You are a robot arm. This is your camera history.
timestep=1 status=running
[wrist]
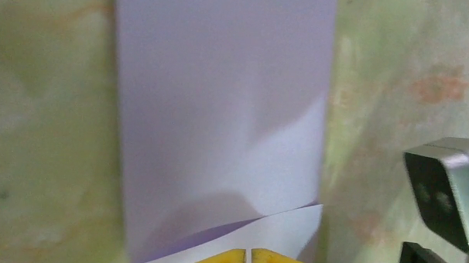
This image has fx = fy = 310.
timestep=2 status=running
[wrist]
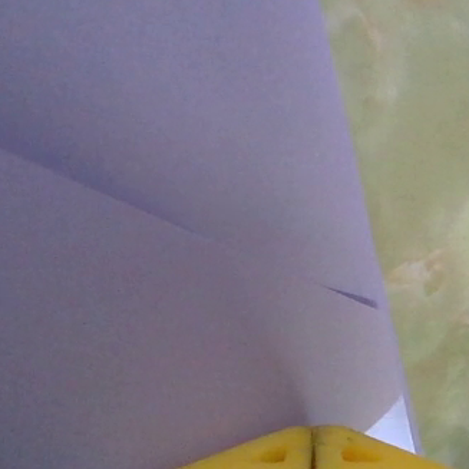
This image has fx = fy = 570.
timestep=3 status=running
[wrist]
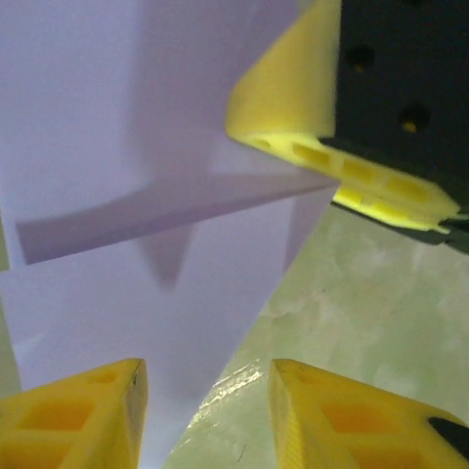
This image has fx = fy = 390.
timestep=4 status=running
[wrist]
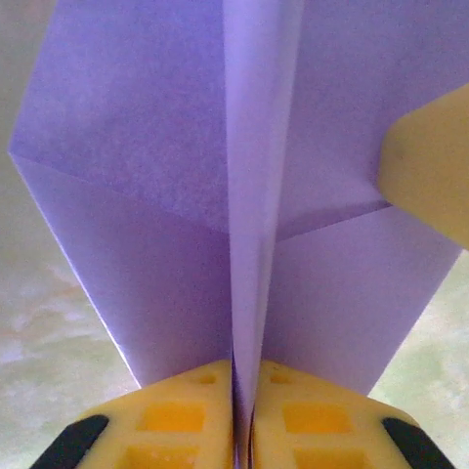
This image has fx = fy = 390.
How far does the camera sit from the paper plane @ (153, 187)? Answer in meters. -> Roughly 0.083 m.
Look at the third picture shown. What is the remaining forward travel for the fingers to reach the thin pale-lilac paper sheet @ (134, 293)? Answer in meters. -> Roughly 0.033 m.
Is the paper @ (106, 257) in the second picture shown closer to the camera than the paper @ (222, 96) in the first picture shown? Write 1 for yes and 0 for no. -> 1
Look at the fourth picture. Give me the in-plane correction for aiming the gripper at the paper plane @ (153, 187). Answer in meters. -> Left: 0.020 m and up: 0.041 m.
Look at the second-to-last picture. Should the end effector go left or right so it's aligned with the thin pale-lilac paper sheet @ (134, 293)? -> Left.
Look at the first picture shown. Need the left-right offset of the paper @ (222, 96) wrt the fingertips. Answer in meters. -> Left: 0.010 m.
